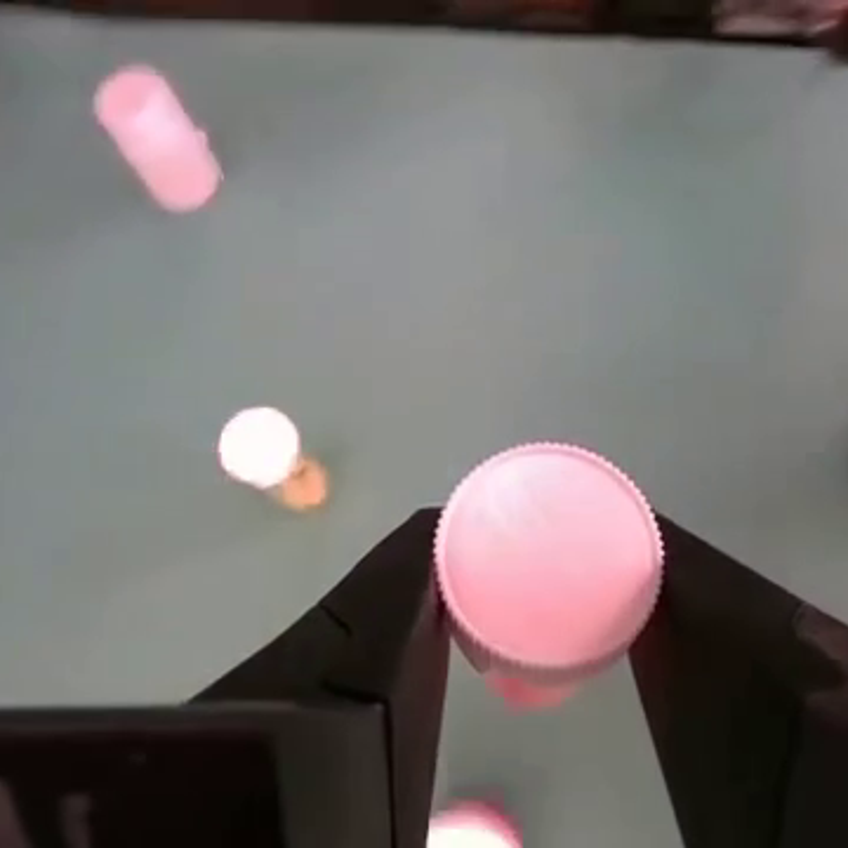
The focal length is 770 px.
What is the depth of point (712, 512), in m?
0.311
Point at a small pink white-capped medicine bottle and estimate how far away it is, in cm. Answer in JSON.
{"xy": [547, 566], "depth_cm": 8.7}
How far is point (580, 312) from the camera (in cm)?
34.3
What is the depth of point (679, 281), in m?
0.345
